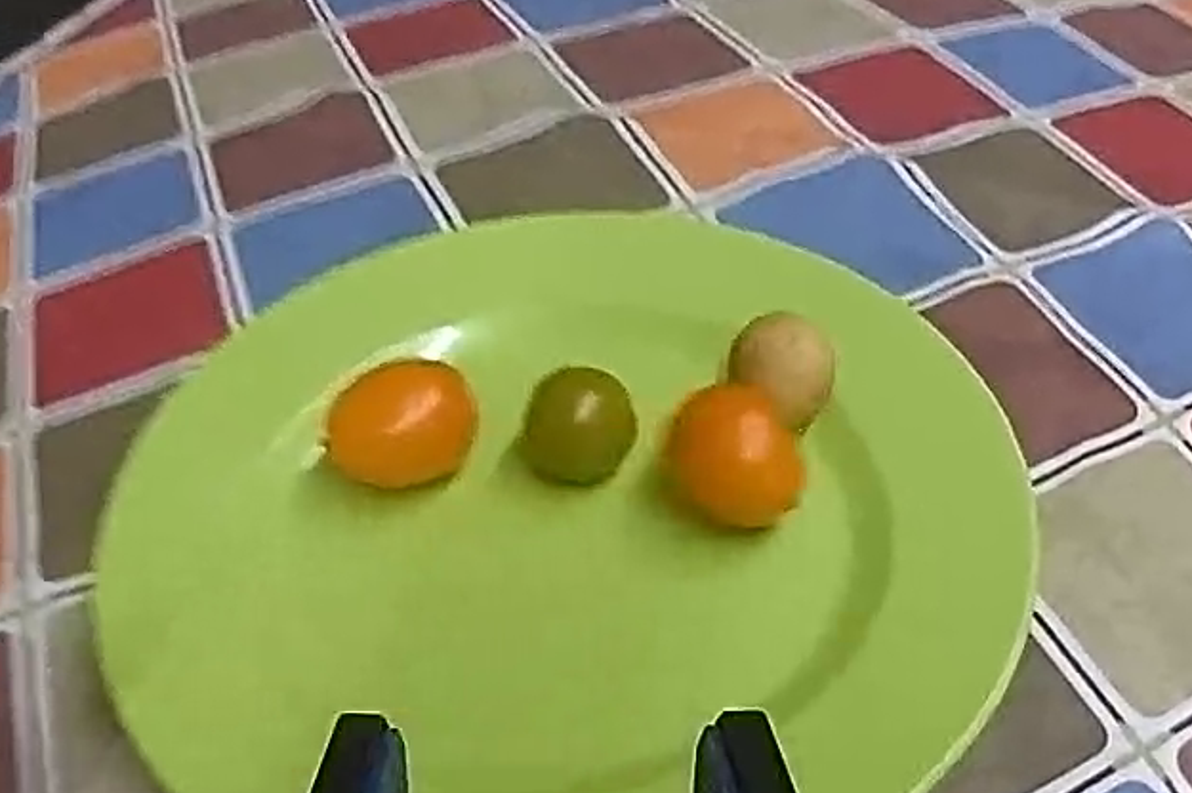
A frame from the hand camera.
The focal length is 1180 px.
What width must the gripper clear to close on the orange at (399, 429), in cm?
Around 3.7cm, I'd say.

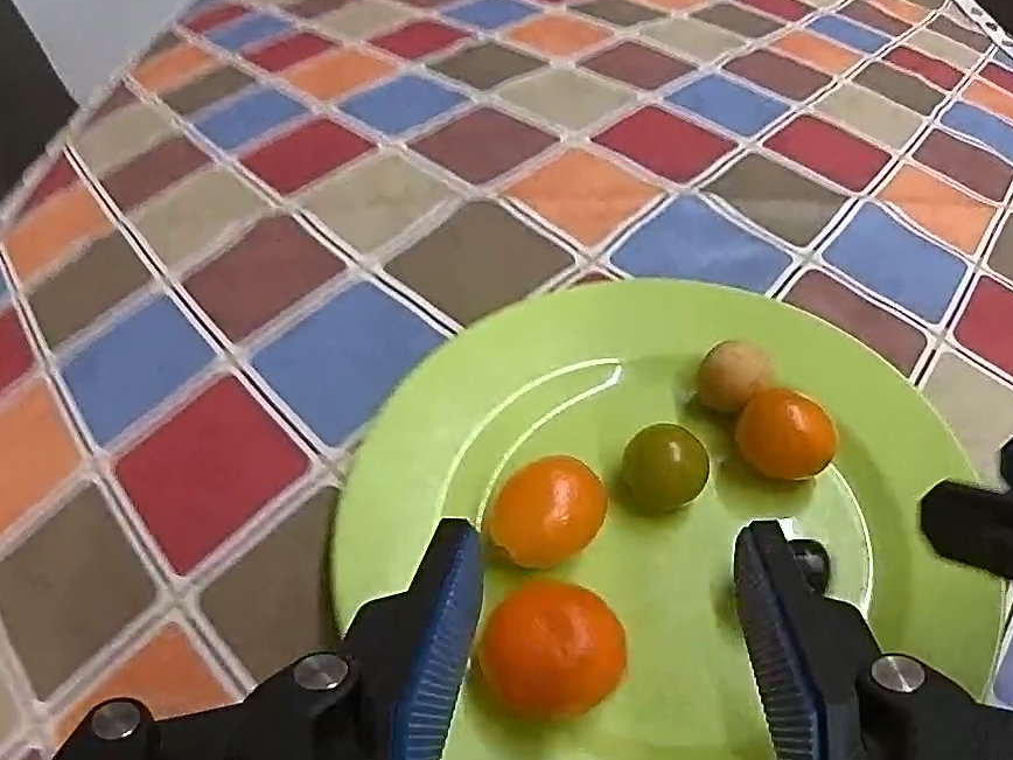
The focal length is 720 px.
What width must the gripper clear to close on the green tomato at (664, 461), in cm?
Around 2.9cm, I'd say.

